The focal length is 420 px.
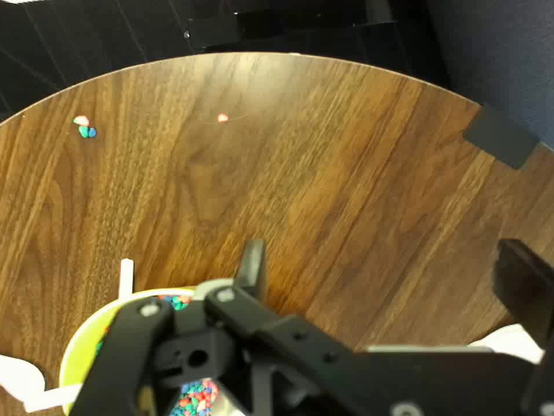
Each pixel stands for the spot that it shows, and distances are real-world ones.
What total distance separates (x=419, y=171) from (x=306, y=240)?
0.331 ft

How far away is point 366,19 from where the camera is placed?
1.15 meters

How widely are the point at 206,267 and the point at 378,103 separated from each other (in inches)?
7.28

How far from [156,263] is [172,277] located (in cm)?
1.7

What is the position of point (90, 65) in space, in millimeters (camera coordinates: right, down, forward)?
(-537, -414, 1259)

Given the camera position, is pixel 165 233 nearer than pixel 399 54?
Yes

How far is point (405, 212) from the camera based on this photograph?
0.32 meters

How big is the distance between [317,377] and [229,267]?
0.890ft

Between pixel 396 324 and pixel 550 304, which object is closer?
pixel 550 304

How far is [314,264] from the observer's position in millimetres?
340

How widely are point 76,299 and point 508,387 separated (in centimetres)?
35.6

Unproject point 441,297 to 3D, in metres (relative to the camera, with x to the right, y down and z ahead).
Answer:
(0.135, 0.073, 0.339)

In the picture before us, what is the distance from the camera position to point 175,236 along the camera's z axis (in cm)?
34.2

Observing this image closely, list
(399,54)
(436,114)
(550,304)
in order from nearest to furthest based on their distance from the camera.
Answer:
(550,304)
(436,114)
(399,54)

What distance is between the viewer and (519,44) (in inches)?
20.54

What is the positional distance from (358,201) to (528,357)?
0.19m

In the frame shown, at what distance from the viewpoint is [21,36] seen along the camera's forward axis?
4.119 feet

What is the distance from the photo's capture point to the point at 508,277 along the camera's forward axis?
0.472 feet

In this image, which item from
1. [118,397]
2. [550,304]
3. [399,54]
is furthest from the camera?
[399,54]

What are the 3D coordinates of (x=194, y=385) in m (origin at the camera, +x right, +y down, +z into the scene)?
(-0.067, 0.146, 0.351)

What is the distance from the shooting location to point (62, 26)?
4.051 ft

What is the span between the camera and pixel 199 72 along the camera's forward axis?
0.997 feet
